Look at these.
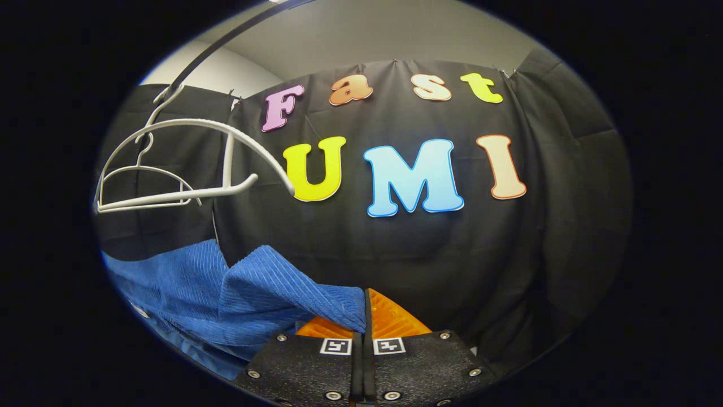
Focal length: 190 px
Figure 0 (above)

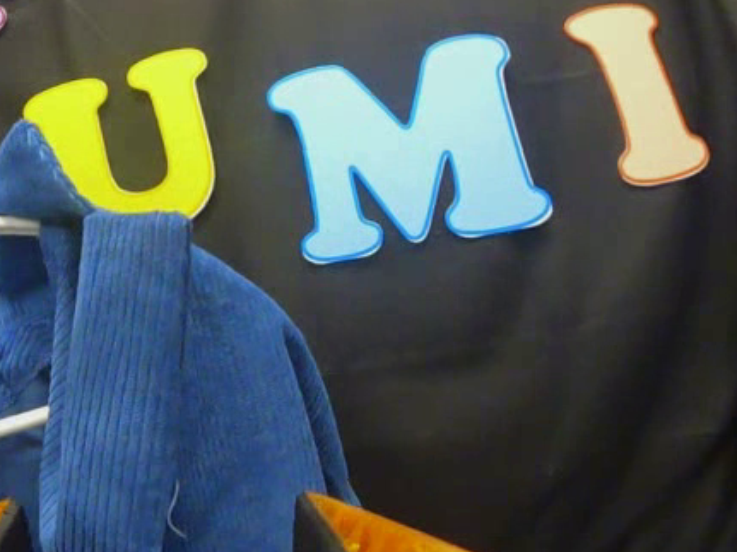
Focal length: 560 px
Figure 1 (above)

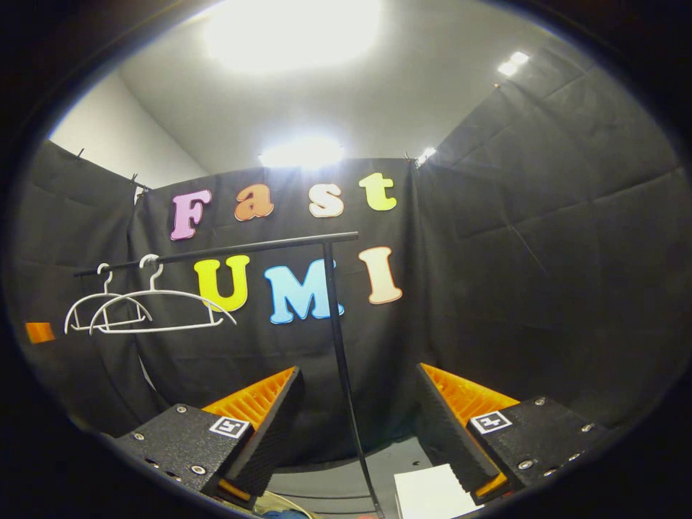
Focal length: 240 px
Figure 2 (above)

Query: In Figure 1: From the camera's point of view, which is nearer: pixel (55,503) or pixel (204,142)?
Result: Pixel (55,503).
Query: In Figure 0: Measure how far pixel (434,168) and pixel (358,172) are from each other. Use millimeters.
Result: 297 millimeters.
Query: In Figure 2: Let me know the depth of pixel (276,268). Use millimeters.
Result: 1080 millimeters.
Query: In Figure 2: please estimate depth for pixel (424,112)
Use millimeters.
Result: 2142 millimeters.
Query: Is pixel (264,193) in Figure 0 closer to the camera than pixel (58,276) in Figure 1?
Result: No.
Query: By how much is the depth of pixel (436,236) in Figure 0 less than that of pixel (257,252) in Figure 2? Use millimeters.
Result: 517 millimeters.
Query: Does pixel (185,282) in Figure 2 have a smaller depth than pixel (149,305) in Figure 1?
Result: No.
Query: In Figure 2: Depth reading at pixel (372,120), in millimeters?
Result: 2352 millimeters.
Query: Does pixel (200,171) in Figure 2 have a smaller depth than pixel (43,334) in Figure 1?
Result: No.
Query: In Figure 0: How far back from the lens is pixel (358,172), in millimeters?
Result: 705 millimeters.
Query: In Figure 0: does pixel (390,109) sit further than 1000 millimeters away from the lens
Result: No.
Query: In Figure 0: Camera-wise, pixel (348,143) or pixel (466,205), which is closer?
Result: Pixel (466,205).
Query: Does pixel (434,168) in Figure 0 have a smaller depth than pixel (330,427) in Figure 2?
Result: Yes.
